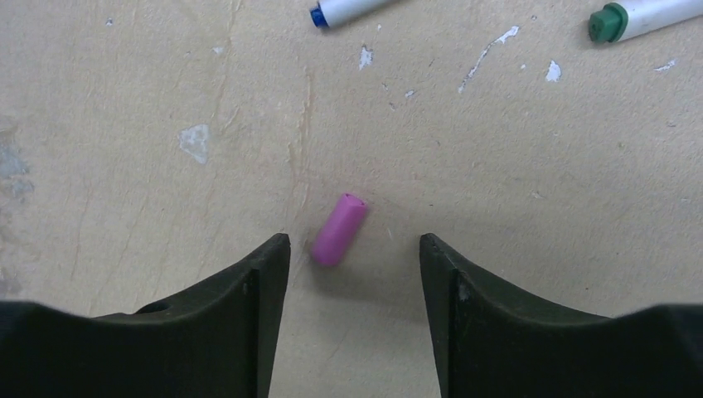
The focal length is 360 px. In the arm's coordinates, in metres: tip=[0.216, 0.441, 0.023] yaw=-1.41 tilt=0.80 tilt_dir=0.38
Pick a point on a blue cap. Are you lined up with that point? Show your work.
Blue cap: pixel (318, 21)
Spot straight below the gripper: (357, 238)
Error right in the picture ≈ -0.013 m
Error up in the picture ≈ 0.088 m
Picture right, in the arm's axes = (cos(yaw), sin(yaw)) = (cos(-1.41), sin(-1.41)) = (0.160, -0.987)
Picture up, in the arm's axes = (-sin(yaw), cos(yaw)) = (0.987, 0.160)
Move = error right × picture right + error up × picture up = -0.013 × (0.160, -0.987) + 0.088 × (0.987, 0.160) = (0.085, 0.027) m
Target = tip + move = (0.216, 0.441) + (0.085, 0.027) = (0.301, 0.468) m
Length of the move = √(0.085² + 0.027²) = 0.089 m
Lined up (within 0.02 m)? 0.089 ≥ 0.02, so no
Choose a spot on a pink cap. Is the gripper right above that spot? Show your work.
Pink cap: pixel (335, 236)
Spot straight below the gripper: (357, 238)
Error right in the picture ≈ -0.009 m
Error up in the picture ≈ 0.001 m
Picture right, in the arm's axes = (cos(yaw), sin(yaw)) = (cos(-1.41), sin(-1.41)) = (0.160, -0.987)
Picture up, in the arm's axes = (-sin(yaw), cos(yaw)) = (0.987, 0.160)
Move = error right × picture right + error up × picture up = -0.009 × (0.160, -0.987) + 0.001 × (0.987, 0.160) = (0.000, 0.009) m
Target = tip + move = (0.216, 0.441) + (0.000, 0.009) = (0.216, 0.450) m
Length of the move = √(0.000² + 0.009²) = 0.009 m
Lined up (within 0.02 m)? 0.009 < 0.02, so yes
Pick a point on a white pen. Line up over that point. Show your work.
White pen: pixel (628, 18)
Spot straight below the gripper: (357, 238)
Error right in the picture ≈ 0.094 m
Error up in the picture ≈ 0.079 m
Picture right, in the arm's axes = (cos(yaw), sin(yaw)) = (cos(-1.41), sin(-1.41)) = (0.160, -0.987)
Picture up, in the arm's axes = (-sin(yaw), cos(yaw)) = (0.987, 0.160)
Move = error right × picture right + error up × picture up = 0.094 × (0.160, -0.987) + 0.079 × (0.987, 0.160) = (0.093, -0.080) m
Target = tip + move = (0.216, 0.441) + (0.093, -0.080) = (0.309, 0.361) m
Length of the move = √(0.093² + (-0.080)²) = 0.123 m
Lined up to begin with (within 0.02 m)? 0.123 ≥ 0.02, so no
